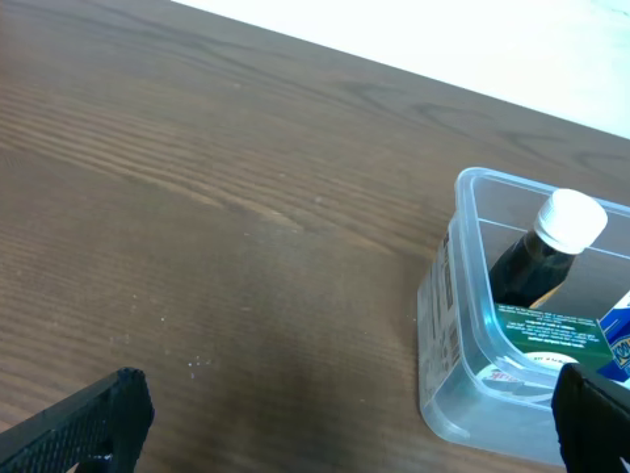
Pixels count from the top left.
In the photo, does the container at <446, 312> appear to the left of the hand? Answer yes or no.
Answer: No.
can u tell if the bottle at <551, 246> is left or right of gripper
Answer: right
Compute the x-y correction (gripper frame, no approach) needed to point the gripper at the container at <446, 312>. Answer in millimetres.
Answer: right 57, down 63
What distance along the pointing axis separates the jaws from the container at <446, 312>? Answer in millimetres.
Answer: 116
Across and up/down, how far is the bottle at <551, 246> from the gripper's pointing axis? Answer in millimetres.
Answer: right 108, down 27
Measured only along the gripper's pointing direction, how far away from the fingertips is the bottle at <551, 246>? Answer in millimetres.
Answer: 123
